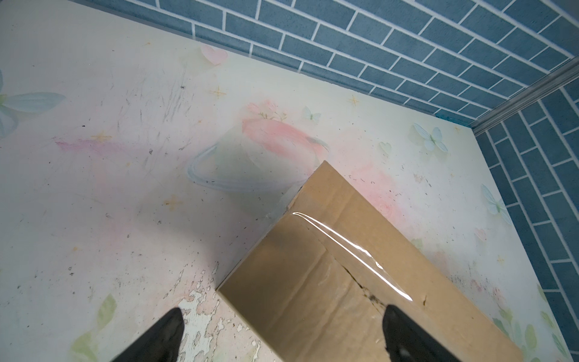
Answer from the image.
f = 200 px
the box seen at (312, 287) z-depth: 14 centimetres
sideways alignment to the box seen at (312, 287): right by 2 centimetres
